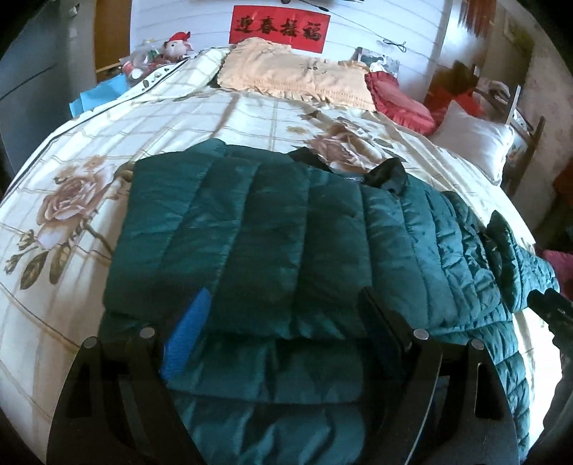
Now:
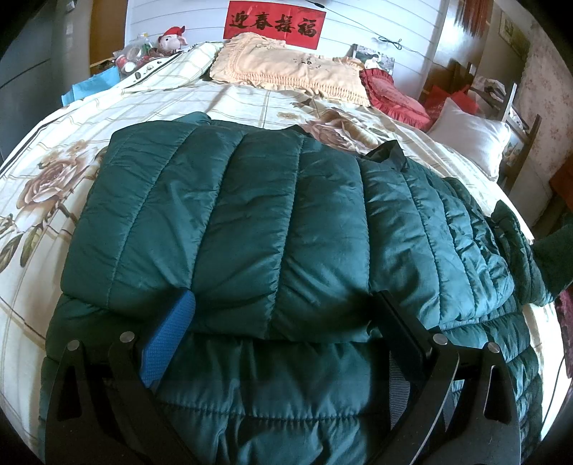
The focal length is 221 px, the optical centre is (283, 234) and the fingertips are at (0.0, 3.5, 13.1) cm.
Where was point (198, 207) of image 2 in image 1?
[224, 234]
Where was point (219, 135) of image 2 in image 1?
[237, 168]
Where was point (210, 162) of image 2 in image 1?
[232, 195]
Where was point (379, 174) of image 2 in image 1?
[378, 202]
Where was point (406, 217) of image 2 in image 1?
[400, 240]
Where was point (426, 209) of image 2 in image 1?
[416, 234]
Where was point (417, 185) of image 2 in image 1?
[411, 209]
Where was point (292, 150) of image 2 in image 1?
[302, 185]
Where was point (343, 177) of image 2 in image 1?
[346, 208]
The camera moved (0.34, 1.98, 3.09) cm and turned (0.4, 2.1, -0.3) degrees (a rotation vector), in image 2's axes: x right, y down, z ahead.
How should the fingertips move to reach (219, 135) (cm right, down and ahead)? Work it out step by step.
Same point in image 1: (237, 168)
Lens distortion: too large to triangulate
Estimated depth ≈ 16.4 cm
Right of the camera ≈ -5.3 cm
Down from the camera ≈ -8.2 cm
From the fingertips = (right, down, depth) - fingertips = (-5.3, -8.2, 16.4) - (0.0, 3.5, 13.1) = (-5.3, -11.7, 3.3) cm
Is that point where the fingertips would close? no
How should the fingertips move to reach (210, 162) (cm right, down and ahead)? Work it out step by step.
Same point in image 1: (232, 195)
Lens distortion: too large to triangulate
Estimated depth ≈ 14.3 cm
Right of the camera ≈ -5.1 cm
Down from the camera ≈ -5.0 cm
From the fingertips = (right, down, depth) - fingertips = (-5.1, -5.0, 14.3) - (0.0, 3.5, 13.1) = (-5.1, -8.5, 1.2) cm
Is that point where the fingertips would close? no
